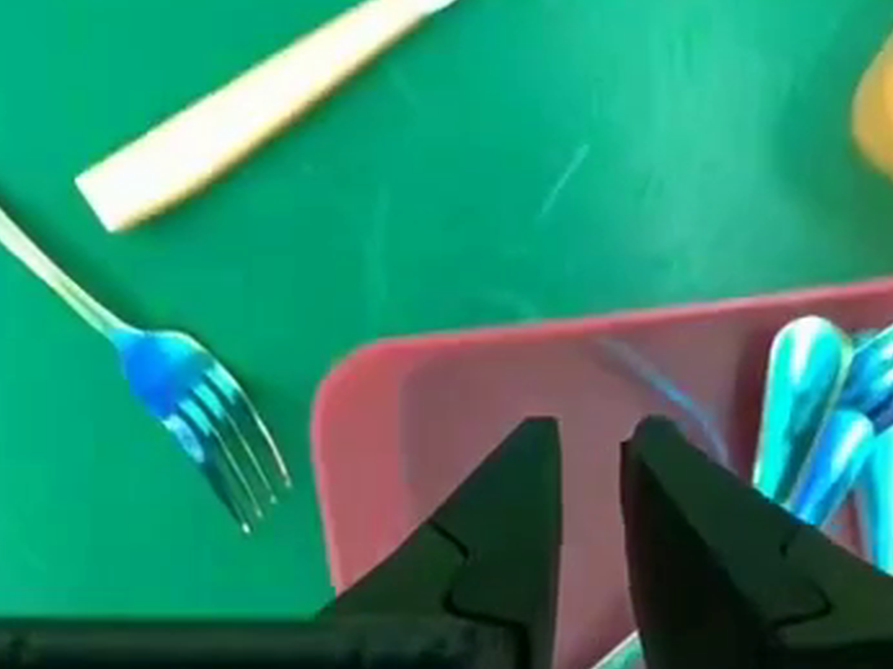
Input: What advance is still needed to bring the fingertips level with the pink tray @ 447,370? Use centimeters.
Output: 13.1 cm
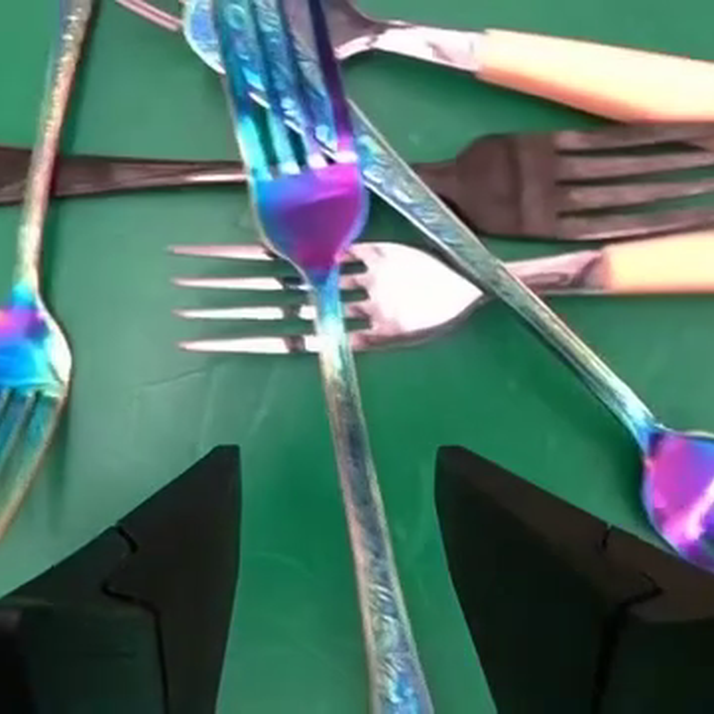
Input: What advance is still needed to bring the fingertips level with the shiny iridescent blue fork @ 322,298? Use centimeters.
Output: 3.8 cm
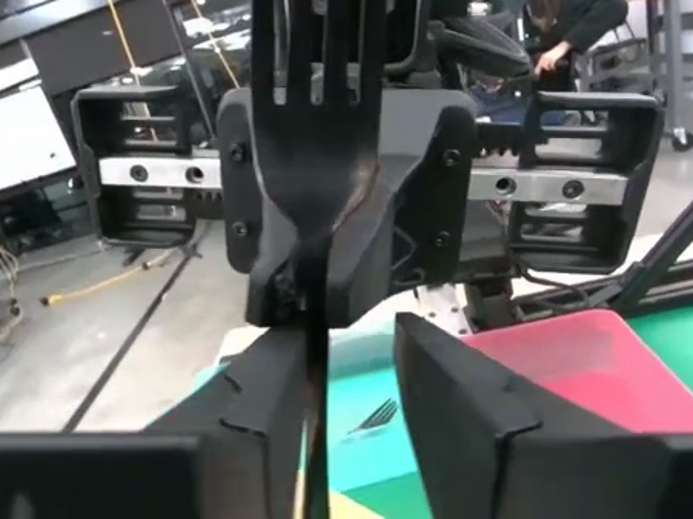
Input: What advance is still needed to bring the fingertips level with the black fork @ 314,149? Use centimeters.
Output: 1.2 cm
